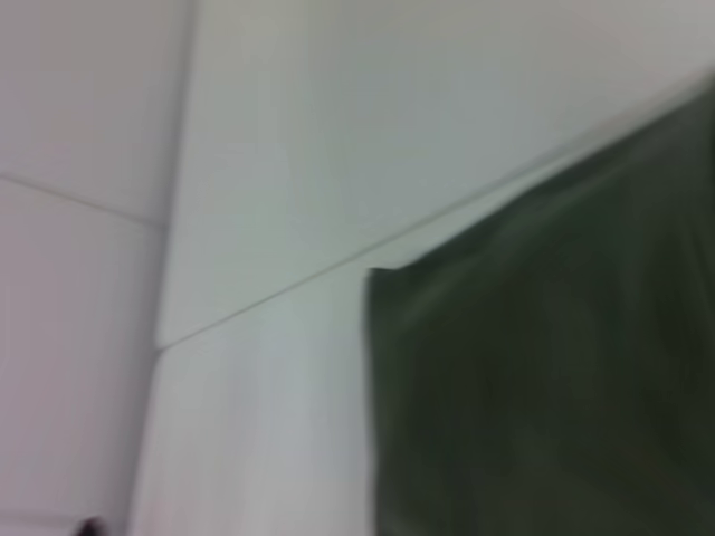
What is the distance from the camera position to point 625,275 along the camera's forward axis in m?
0.322

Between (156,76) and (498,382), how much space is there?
76.1 centimetres

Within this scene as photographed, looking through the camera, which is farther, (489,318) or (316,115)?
(316,115)

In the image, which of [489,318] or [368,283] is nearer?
[489,318]

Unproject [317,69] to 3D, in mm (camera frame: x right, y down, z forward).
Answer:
(-43, -188, 637)

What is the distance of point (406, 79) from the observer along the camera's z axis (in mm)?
514

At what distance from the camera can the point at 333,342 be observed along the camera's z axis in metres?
0.510

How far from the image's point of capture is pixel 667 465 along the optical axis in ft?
0.932

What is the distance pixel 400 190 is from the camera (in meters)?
0.488

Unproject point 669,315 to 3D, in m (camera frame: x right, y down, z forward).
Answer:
(0.134, 0.020, 0.300)

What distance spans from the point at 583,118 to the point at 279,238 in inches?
12.95

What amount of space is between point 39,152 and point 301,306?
47.3cm

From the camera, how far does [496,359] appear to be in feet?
1.234

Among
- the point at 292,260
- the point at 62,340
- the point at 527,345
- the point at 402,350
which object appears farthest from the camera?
the point at 62,340

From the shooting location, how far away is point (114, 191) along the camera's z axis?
2.911ft

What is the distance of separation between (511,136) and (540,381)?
15.1 centimetres

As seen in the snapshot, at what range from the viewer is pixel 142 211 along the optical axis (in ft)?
2.977

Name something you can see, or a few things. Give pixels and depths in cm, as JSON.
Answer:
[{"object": "shirt", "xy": [536, 370], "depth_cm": 35.1}]
